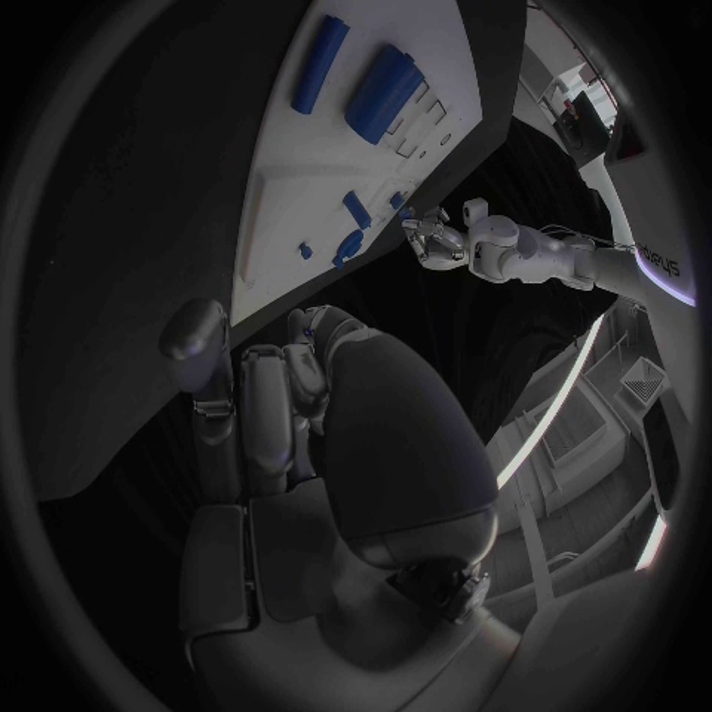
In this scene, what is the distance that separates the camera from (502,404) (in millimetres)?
1066

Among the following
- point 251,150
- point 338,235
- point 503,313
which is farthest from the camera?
point 503,313

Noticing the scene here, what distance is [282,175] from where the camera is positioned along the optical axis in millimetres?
123

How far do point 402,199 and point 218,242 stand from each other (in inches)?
12.04

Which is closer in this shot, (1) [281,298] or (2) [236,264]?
(2) [236,264]

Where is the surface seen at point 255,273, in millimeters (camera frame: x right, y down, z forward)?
(-101, -70, 195)

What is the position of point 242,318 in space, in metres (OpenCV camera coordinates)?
(-0.167, -0.046, 0.285)

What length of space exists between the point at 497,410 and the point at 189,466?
1772 millimetres

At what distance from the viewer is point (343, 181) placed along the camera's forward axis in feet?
0.57

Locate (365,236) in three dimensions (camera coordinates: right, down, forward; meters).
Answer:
(0.034, -0.207, 0.409)

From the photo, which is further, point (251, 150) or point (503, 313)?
point (503, 313)

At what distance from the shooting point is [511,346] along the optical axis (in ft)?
3.07

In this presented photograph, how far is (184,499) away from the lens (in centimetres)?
67.4

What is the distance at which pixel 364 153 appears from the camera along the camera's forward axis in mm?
170

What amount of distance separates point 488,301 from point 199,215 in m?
1.12

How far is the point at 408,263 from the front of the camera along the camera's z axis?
866 mm

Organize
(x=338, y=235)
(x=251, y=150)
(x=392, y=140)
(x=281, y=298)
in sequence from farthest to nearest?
1. (x=281, y=298)
2. (x=338, y=235)
3. (x=392, y=140)
4. (x=251, y=150)

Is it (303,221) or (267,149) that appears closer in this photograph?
(267,149)

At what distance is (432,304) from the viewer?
2.930 feet

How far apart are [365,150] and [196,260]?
0.18 metres

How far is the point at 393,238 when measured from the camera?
0.64 meters

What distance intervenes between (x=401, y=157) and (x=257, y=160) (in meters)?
0.20

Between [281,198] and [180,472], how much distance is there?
42.45 inches
